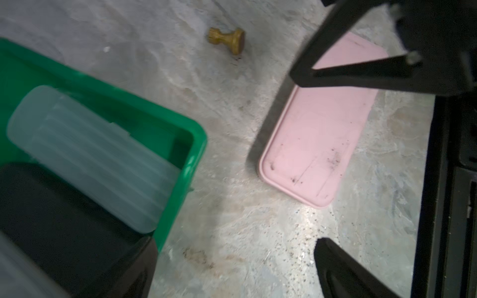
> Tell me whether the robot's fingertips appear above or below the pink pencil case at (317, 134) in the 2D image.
The robot's fingertips appear below the pink pencil case at (317, 134) in the 2D image.
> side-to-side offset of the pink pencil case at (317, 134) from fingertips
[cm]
Around 9.0 centimetres to the right.
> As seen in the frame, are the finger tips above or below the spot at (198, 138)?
In the frame, the finger tips are below the spot at (198, 138).
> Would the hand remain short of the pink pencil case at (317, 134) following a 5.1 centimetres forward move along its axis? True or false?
True
